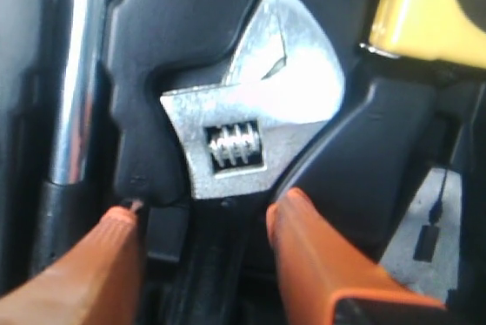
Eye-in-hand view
[request] The adjustable wrench at (x=261, y=124) — how much sideways and how much up or down to line up?
[reply] Slide 11 mm to the right and 33 mm up.
[request] Tell me the distance between the camera and the adjustable wrench at (x=261, y=124).
[reply] I'd say 105 mm.
